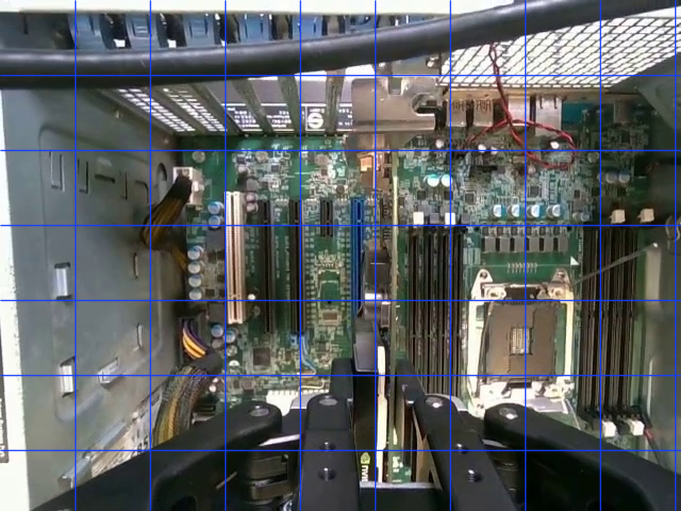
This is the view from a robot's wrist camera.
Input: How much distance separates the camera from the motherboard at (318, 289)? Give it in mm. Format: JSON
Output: {"answer_mm": 286}
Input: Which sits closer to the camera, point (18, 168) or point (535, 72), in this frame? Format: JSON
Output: {"answer": "point (18, 168)"}
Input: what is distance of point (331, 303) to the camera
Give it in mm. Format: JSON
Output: {"answer_mm": 287}
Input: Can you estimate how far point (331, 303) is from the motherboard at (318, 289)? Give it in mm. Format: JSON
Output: {"answer_mm": 13}
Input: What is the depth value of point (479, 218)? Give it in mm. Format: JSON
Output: {"answer_mm": 287}
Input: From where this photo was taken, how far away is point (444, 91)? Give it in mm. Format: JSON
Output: {"answer_mm": 249}
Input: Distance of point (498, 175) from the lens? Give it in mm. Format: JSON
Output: {"answer_mm": 285}
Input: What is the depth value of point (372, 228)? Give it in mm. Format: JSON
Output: {"answer_mm": 284}
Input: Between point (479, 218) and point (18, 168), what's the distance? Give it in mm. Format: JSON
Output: {"answer_mm": 251}
